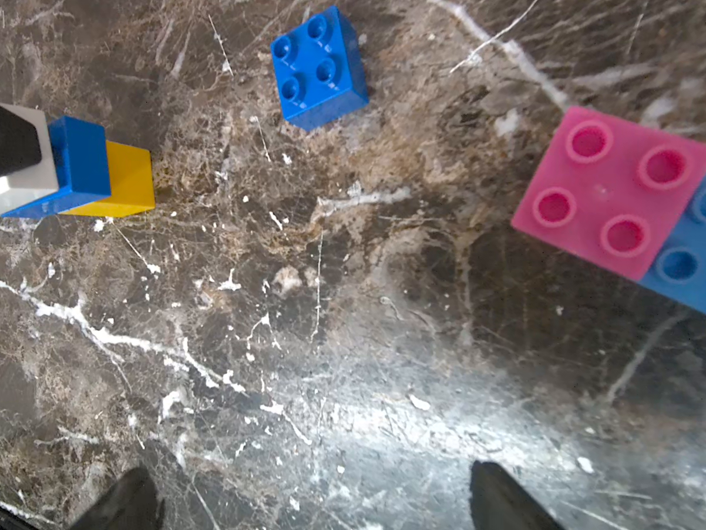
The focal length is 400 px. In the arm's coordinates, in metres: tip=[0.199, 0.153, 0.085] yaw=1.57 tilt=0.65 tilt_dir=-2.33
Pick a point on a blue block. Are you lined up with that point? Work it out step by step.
Blue block: pixel (80, 168)
Spot straight below the gripper: (408, 387)
Offset right in the image ≈ -0.131 m
Offset up in the image ≈ 0.086 m
Image right, in the arm's axes = (cos(yaw), sin(yaw)) = (cos(1.57), sin(1.57)) = (0.001, 1.000)
Image up, in the arm's axes = (-sin(yaw), cos(yaw)) = (-1.000, 0.001)
Move = offset right · image right + offset up · image up = -0.131 · (0.001, 1.000) + 0.086 · (-1.000, 0.001) = (-0.086, -0.131) m
New position = tip + move = (0.199, 0.153) + (-0.086, -0.131) = (0.113, 0.022) m
Distance to move = √((-0.086)² + (-0.131)²) = 0.157 m
Lined up (within 0.02 m)? 0.157 ≥ 0.02, so no
